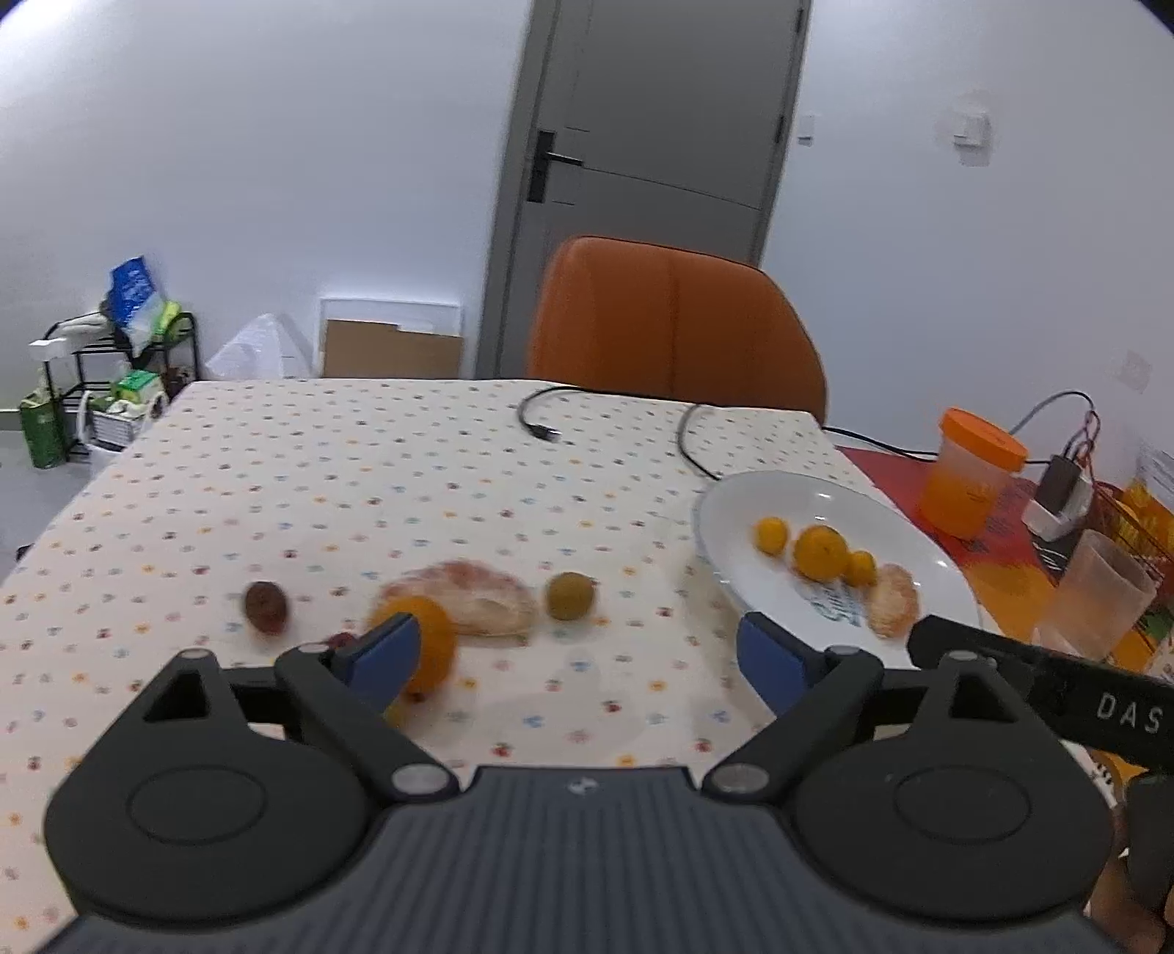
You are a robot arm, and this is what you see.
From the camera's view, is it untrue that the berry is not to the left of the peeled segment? yes
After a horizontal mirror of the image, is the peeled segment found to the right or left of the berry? left
